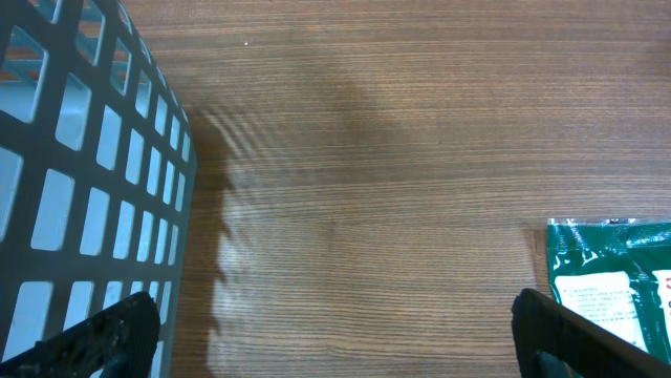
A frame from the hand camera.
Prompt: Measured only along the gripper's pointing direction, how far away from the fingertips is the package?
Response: 15.2 cm

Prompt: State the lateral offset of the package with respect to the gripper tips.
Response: 22.1 cm to the right

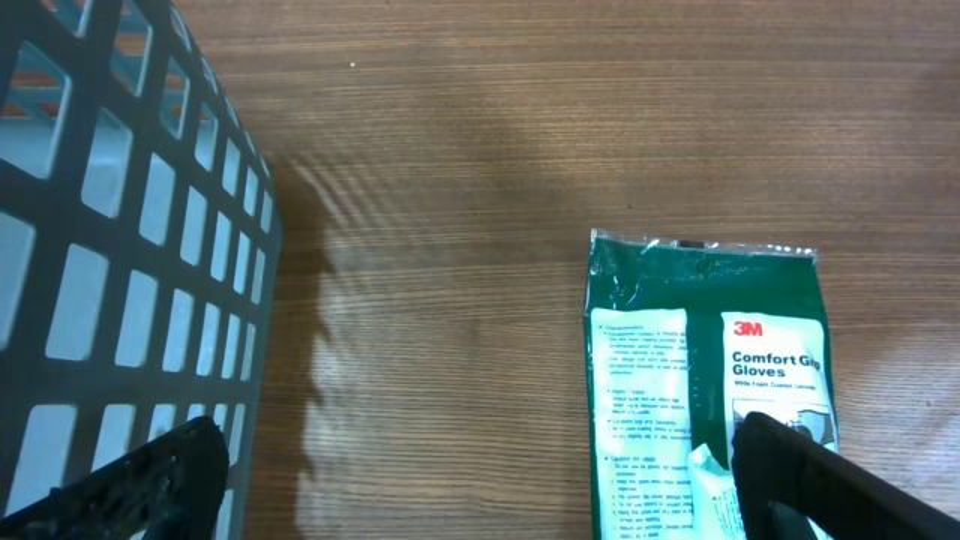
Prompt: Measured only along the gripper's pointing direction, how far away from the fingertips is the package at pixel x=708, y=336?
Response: 15.0 cm

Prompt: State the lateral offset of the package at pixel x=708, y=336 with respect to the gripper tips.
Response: 12.3 cm to the right

